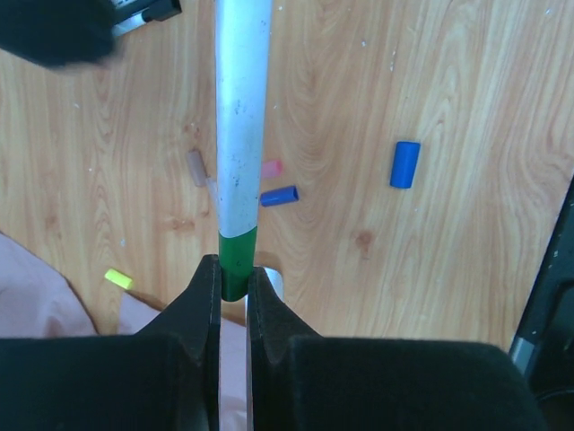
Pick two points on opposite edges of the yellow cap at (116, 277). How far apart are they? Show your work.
Actual size ≈ 3.4 cm
Edge pixels: (106, 271), (132, 286)
Size in pixels = √((132 - 106)² + (286 - 271)²) = 30 px
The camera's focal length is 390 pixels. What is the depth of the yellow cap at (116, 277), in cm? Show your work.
Distance from the camera = focal length × actual size / size in pixels = 390 × 3.4 / 30 = 44.2 cm
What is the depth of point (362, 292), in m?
0.317
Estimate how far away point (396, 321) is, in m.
0.311
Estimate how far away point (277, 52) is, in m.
0.292
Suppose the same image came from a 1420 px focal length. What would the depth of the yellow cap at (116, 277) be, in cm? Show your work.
Distance from the camera = focal length × actual size / size in pixels = 1420 × 3.4 / 30 = 160.9 cm
